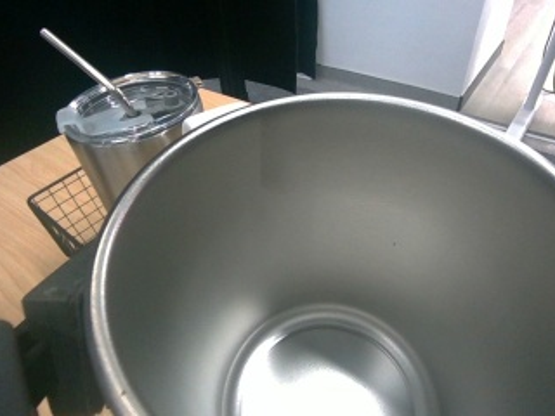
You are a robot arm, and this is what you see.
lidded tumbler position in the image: 129,118
